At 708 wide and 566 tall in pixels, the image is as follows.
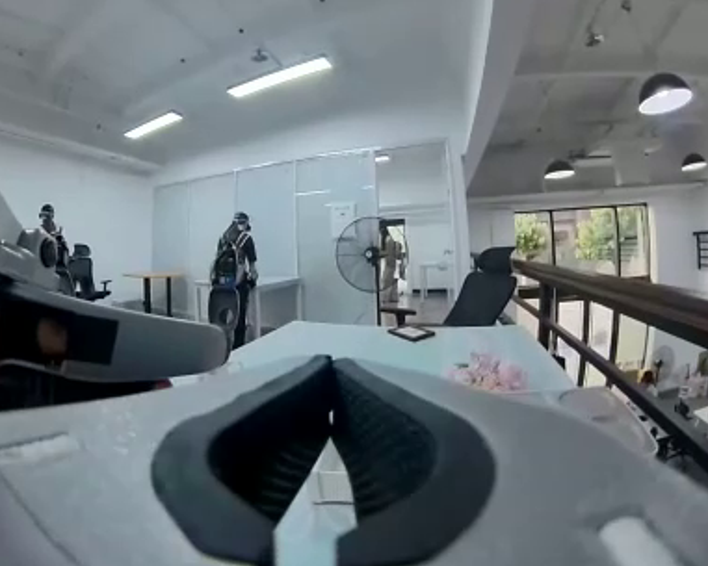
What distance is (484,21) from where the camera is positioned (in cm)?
106.2

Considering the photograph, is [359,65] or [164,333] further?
[359,65]

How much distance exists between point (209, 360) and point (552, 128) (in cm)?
634.4

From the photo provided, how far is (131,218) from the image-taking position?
4.02 meters

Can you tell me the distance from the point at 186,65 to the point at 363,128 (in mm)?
2540

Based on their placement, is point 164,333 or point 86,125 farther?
point 86,125

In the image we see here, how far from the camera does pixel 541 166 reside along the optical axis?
15.949 ft

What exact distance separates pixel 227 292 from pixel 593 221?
6.38 metres

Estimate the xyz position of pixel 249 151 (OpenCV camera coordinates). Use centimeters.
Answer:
(-157.2, -195.4, 374.3)

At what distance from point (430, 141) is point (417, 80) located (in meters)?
0.90

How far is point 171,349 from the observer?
111 mm

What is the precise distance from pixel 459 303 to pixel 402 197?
3.60 metres

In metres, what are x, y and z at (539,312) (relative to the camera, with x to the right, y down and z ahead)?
(0.834, 0.161, 1.189)

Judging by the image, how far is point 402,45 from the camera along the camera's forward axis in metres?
2.57

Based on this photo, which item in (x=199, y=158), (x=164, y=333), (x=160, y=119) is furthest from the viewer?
(x=199, y=158)

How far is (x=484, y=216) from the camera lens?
560.4 cm

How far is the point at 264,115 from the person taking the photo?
3.65 m

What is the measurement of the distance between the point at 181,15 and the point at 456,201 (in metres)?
3.75

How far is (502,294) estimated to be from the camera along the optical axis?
144.4cm

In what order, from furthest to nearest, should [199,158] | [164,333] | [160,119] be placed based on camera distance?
[199,158], [160,119], [164,333]

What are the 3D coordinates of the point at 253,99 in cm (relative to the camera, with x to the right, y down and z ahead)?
(-143.9, -260.6, 332.0)

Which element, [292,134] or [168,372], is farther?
[292,134]

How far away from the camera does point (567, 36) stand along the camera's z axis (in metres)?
2.08
